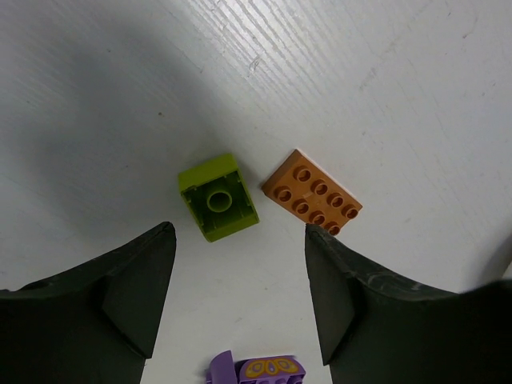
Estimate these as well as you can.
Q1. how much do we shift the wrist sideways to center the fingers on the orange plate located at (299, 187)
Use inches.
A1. right by 1.4 inches

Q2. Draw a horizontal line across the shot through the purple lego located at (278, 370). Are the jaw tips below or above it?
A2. above

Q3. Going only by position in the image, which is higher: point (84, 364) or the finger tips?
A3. the finger tips

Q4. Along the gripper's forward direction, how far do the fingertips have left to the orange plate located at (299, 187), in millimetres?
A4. 40 millimetres

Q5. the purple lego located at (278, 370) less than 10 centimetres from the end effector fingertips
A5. no

